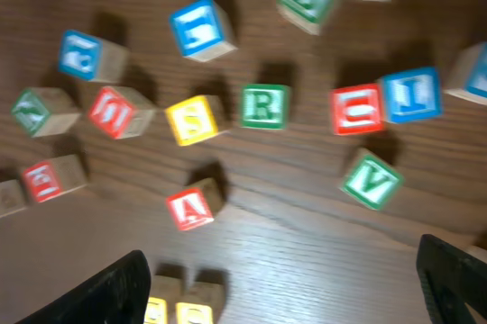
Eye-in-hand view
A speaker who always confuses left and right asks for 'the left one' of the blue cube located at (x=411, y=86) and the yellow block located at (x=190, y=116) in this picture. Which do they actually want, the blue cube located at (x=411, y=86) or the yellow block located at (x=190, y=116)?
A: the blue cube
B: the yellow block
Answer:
A
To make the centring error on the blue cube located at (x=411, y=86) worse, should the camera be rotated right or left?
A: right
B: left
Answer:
B
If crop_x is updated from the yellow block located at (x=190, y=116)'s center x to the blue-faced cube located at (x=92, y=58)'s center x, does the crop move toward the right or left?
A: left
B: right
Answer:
A
